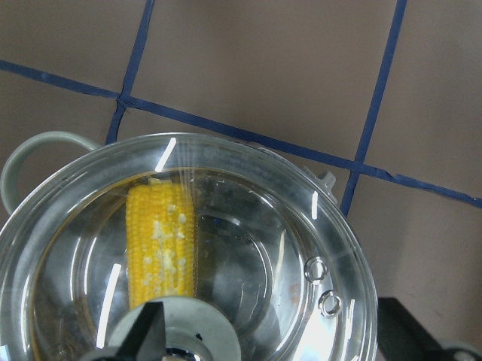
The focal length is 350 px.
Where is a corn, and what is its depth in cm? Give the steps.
Position in the image: (160, 212)
Edges: (126, 243), (193, 242)
Apparent size = sqrt((193 - 126)^2 + (243 - 242)^2) = 67 px
Physical size ≈ 4.4 cm
Depth = focal length * physical size / apparent size = 350 * 4.4 / 67 = 23.0 cm
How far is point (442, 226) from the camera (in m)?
0.359
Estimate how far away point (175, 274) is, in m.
0.232
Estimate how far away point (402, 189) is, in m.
0.356
